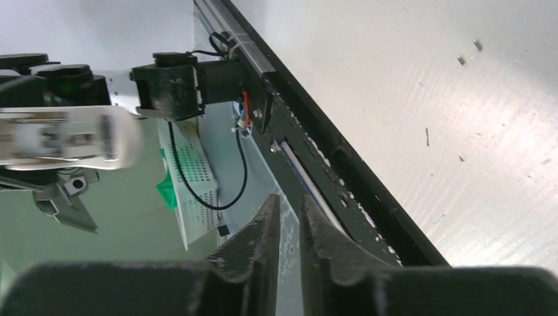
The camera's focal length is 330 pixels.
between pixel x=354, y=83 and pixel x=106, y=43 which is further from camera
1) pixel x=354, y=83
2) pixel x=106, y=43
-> 2
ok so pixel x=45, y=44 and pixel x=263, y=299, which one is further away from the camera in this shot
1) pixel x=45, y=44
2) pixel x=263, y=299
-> 1
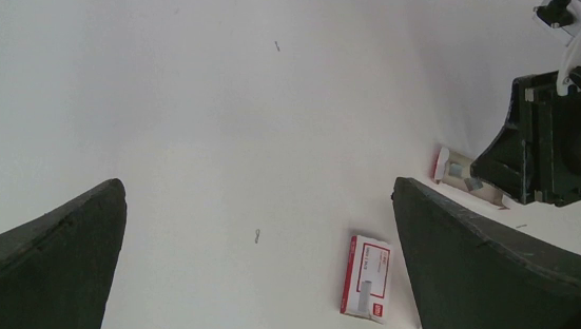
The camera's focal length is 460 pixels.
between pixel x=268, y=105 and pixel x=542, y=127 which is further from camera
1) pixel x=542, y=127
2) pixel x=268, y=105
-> 2
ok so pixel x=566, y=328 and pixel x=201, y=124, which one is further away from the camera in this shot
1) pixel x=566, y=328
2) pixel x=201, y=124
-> 2
